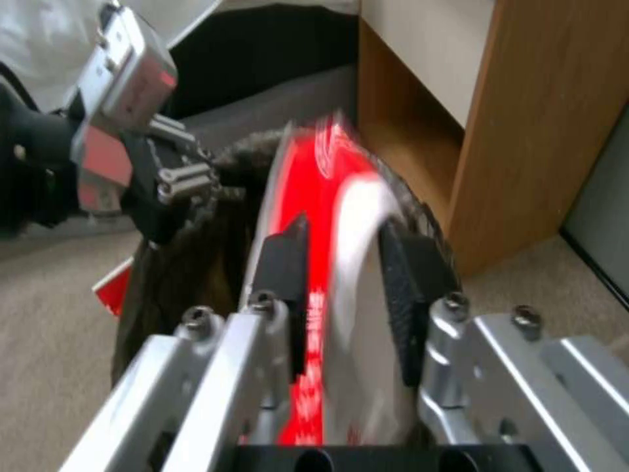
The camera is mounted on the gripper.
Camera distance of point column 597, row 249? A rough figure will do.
Estimated at 63 centimeters.
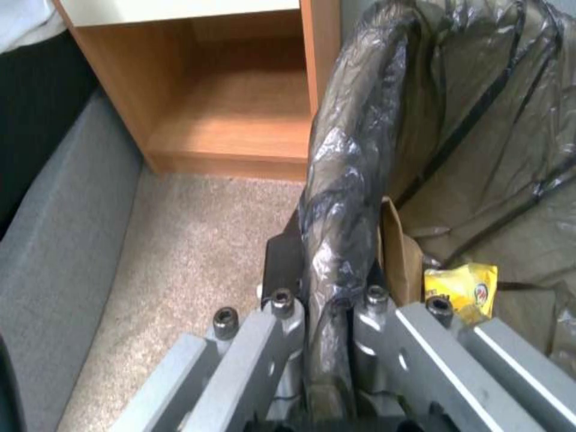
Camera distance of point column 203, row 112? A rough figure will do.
Estimated at 66 centimeters.
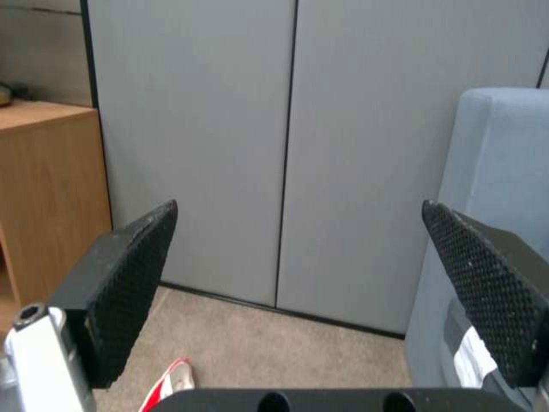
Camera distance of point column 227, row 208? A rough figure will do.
Estimated at 87 centimeters.
